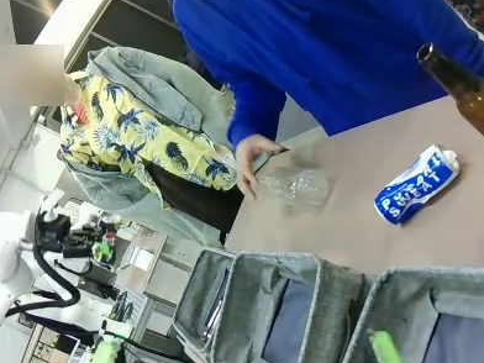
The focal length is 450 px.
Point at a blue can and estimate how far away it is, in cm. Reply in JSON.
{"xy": [435, 169], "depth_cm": 54.5}
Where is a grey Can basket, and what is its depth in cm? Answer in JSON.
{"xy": [248, 278], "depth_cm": 84.4}
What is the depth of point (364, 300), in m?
0.60
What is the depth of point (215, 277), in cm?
116.4
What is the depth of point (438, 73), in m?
0.41
